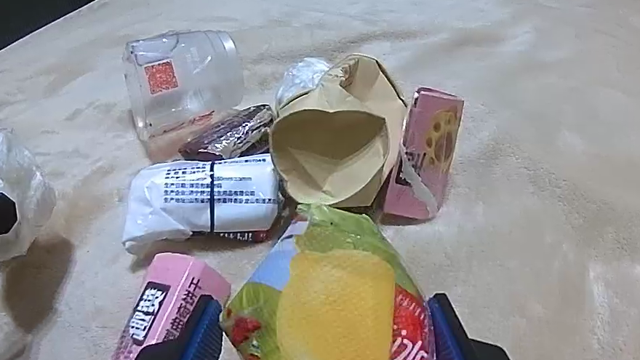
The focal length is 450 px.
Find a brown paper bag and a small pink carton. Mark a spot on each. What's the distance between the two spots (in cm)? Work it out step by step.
Brown paper bag: at (338, 135), depth ≈ 18.7 cm
Small pink carton: at (415, 194), depth ≈ 21.1 cm
Offset in the image plane ≈ 4.5 cm
Depth offset = 21.1 − 18.7 = 2.4 cm
Total distance = √(offset in the image plane² + depth offset²) = √(4.5² + 2.4²) = 5.1 cm
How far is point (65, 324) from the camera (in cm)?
19.6
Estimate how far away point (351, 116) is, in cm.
18.3
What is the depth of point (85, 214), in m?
0.244
